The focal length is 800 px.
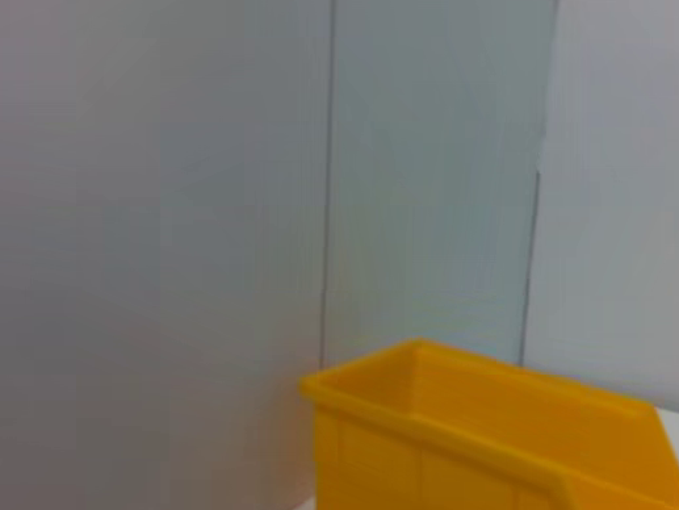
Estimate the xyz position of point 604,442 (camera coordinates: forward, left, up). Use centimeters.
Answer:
(53.1, -17.4, -12.3)

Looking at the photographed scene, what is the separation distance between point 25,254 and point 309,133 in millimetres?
224

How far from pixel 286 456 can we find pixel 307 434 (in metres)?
0.03

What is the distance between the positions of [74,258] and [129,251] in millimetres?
35

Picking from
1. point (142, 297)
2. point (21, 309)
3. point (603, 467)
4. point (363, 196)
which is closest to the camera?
point (21, 309)

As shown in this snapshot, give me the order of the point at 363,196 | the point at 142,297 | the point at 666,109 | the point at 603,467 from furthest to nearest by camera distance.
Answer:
the point at 666,109, the point at 363,196, the point at 603,467, the point at 142,297

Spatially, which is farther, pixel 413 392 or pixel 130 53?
pixel 413 392

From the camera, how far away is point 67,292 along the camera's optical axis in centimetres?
40.8

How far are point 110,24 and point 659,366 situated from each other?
0.69m

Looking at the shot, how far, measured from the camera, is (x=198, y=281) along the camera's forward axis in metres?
0.48

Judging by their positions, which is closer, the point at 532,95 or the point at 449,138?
the point at 449,138

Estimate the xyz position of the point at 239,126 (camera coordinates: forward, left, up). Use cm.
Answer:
(49.2, 6.1, 7.9)

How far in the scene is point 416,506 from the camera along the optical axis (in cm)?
48.4

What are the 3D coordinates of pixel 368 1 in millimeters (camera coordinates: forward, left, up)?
(582, -21, 182)

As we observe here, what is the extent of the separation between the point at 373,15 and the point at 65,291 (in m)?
0.31

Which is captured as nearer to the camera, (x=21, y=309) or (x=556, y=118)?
(x=21, y=309)

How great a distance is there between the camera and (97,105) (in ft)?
1.33

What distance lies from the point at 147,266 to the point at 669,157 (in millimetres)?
598

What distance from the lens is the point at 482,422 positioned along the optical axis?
58.6 centimetres

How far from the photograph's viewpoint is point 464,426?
595 millimetres

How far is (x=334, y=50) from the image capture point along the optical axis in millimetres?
558

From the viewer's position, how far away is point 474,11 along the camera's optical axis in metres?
0.72

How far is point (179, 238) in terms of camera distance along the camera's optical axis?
0.46m
